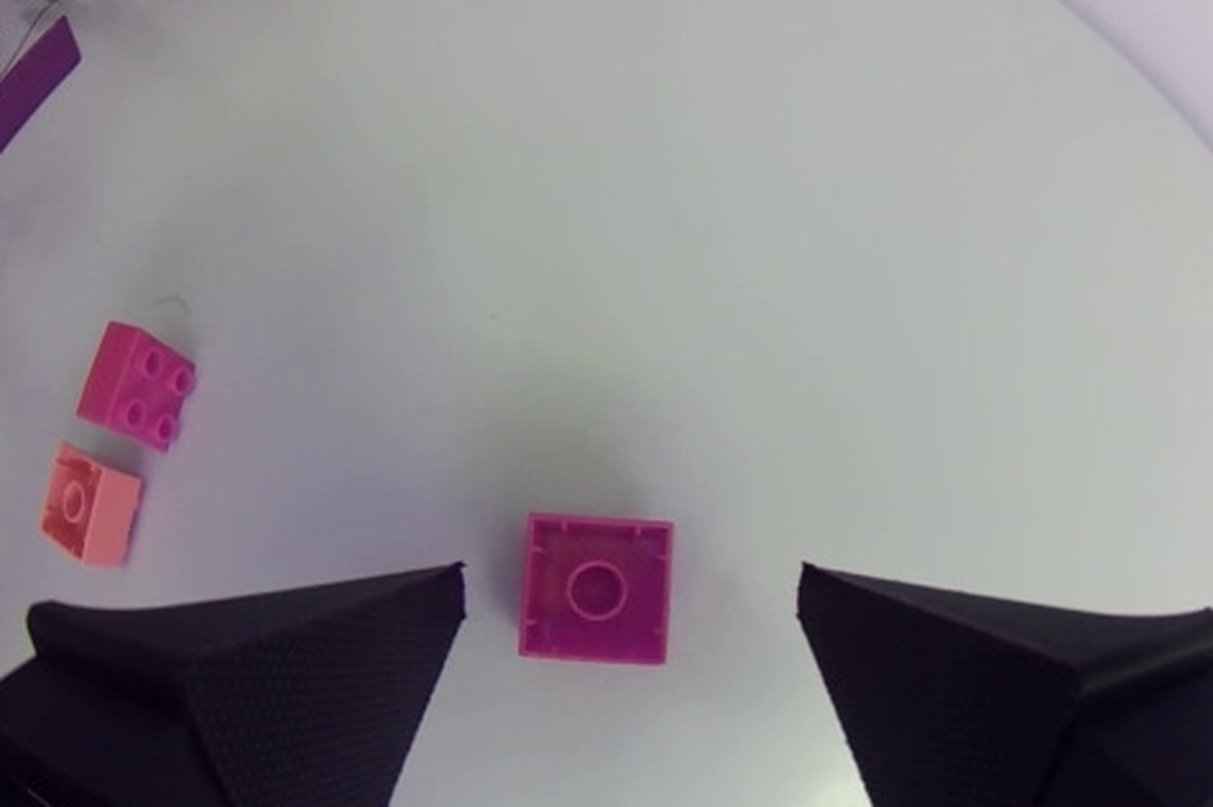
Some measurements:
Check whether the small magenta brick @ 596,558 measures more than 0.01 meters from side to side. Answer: yes
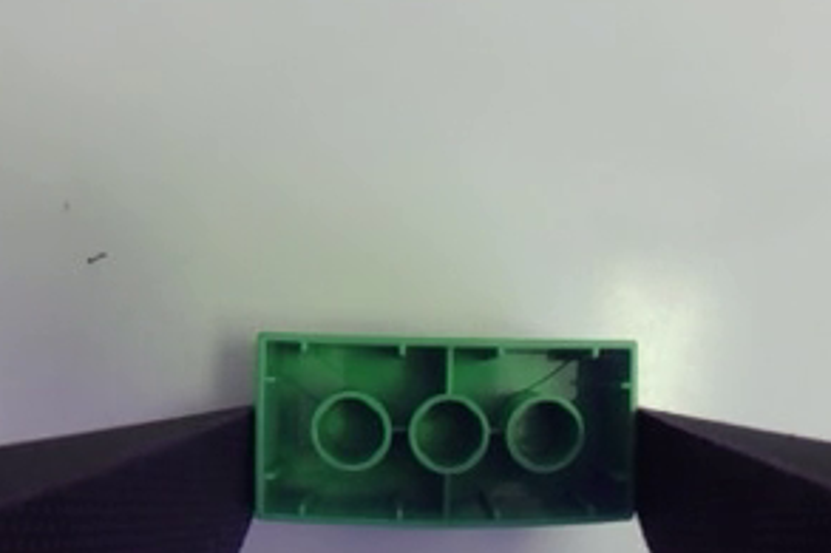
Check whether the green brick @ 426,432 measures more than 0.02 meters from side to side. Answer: yes
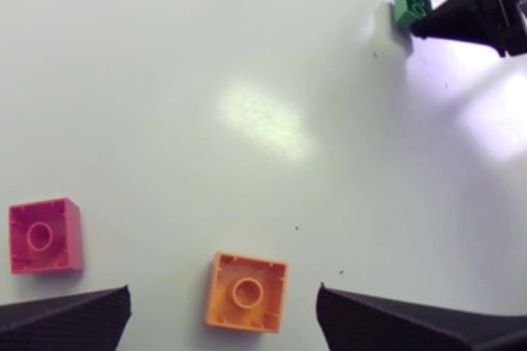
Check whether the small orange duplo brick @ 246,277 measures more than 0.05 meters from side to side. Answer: no
